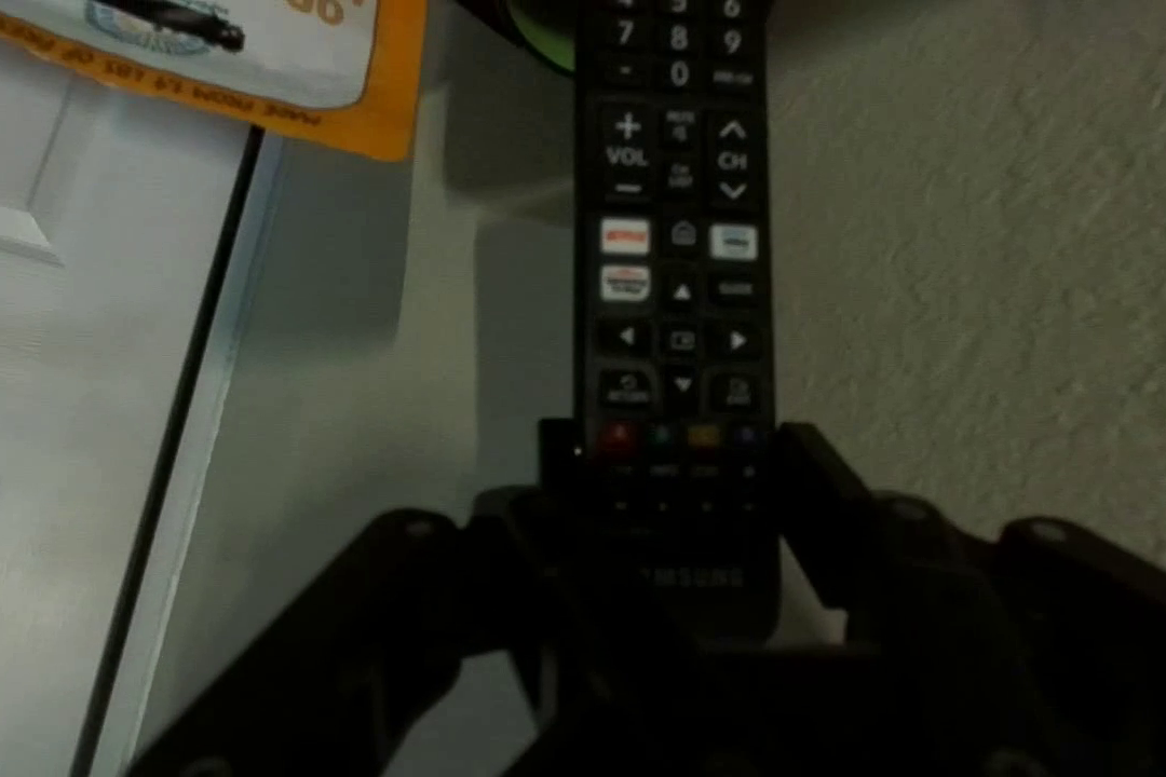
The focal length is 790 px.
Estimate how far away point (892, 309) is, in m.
0.23
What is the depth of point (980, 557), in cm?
12.3
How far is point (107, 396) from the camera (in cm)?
69.0
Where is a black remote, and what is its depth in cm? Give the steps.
Pixel: (676, 332)
Opposite edges: (577, 293), (770, 293)
Span in pixels = 770 - 577 = 193 px
Physical span ≈ 4.1 cm
Distance from the camera = focal length · physical span / span in pixels = 790 · 4.1 / 193 = 16.8 cm
